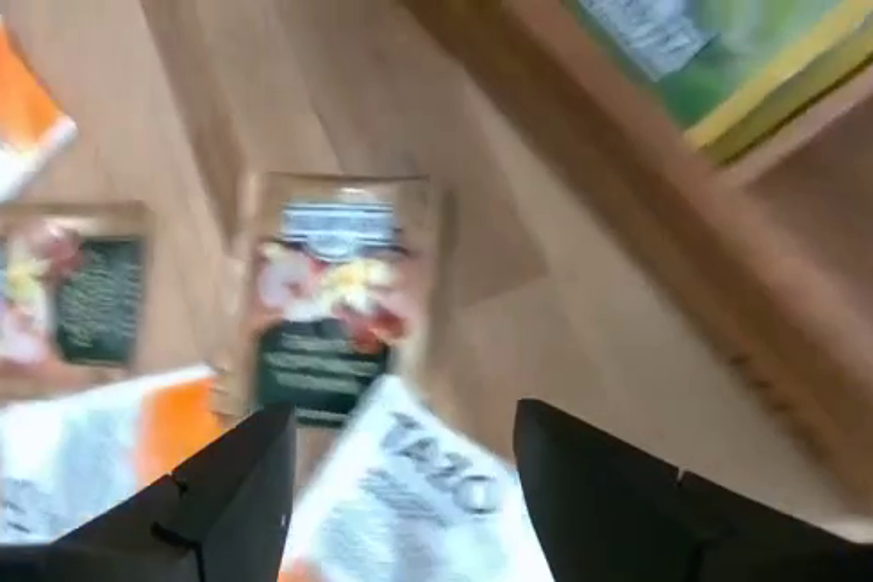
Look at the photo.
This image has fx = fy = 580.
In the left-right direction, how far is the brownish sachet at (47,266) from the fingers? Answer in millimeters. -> 115 left
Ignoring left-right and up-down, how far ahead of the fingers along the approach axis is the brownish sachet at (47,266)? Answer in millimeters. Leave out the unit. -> 89
